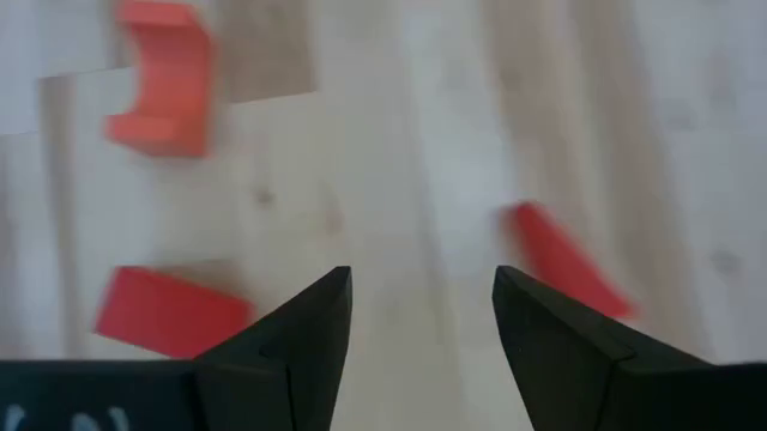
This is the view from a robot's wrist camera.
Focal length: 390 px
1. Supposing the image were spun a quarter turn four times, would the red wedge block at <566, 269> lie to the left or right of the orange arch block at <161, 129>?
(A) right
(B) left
A
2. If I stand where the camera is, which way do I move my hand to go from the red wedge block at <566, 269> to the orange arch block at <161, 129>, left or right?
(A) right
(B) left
B
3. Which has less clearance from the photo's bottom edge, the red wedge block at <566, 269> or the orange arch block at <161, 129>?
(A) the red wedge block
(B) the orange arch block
A
